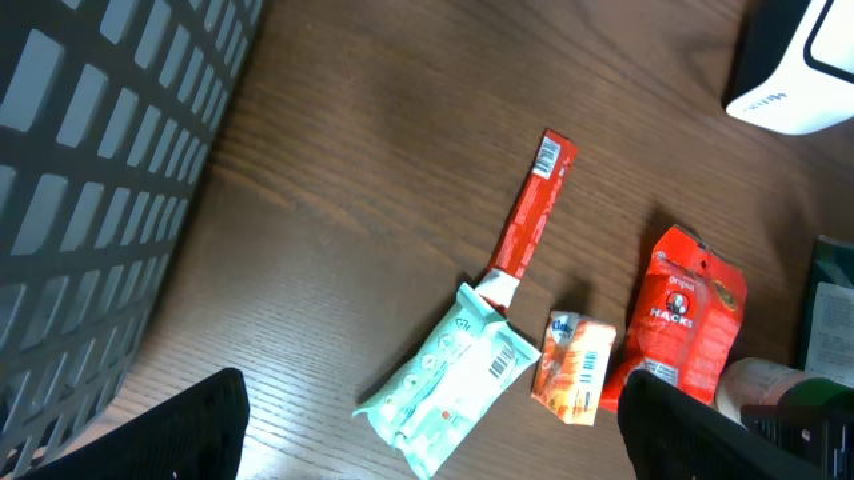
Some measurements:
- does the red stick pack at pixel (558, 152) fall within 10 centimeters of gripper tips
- no
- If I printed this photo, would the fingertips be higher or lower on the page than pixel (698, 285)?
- The fingertips are lower in the photo.
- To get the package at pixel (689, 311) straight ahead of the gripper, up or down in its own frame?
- You'd move down.
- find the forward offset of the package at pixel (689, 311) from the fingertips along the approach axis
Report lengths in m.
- 0.204 meters from the fingertips.
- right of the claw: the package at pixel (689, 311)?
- yes
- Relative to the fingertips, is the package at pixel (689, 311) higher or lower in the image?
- In the image, the package at pixel (689, 311) appears higher than the fingertips.
